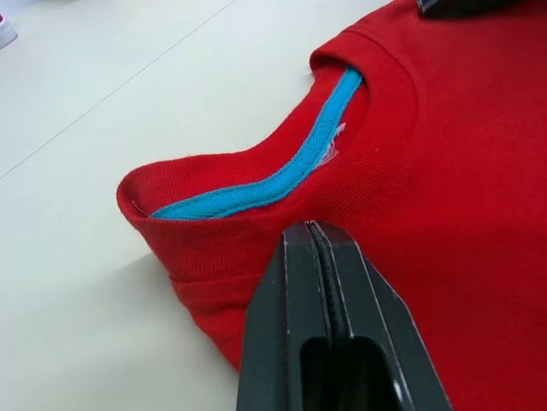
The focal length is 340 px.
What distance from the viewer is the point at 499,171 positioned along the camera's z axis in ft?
0.349

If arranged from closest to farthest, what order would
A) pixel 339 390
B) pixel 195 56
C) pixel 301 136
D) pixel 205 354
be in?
pixel 339 390 → pixel 205 354 → pixel 301 136 → pixel 195 56

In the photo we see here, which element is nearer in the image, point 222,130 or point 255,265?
point 255,265

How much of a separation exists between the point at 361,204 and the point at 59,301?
11.0 centimetres

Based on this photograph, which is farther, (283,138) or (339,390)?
(283,138)

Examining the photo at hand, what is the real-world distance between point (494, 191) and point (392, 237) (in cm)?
3.7

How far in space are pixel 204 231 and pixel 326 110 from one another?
0.072 metres

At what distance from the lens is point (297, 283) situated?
6.5 cm

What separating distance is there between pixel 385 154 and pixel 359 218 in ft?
0.082

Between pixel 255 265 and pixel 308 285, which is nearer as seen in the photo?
pixel 308 285

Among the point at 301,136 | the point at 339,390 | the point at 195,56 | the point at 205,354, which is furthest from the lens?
the point at 195,56

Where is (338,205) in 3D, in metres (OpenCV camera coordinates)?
(0.020, 0.000, 0.105)

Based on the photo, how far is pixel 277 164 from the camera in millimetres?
121

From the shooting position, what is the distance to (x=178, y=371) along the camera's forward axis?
3.55 inches

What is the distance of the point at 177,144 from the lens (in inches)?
6.33

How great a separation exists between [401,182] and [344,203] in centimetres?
2.0

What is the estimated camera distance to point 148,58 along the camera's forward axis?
24.1 centimetres

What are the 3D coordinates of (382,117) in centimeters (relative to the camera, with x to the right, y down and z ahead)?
(4.1, -3.3, 12.6)

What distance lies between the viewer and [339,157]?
0.114 metres

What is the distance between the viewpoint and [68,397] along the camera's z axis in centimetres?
9.5

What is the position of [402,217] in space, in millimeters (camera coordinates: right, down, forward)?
(39, 4, 101)

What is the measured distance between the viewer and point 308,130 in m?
0.131
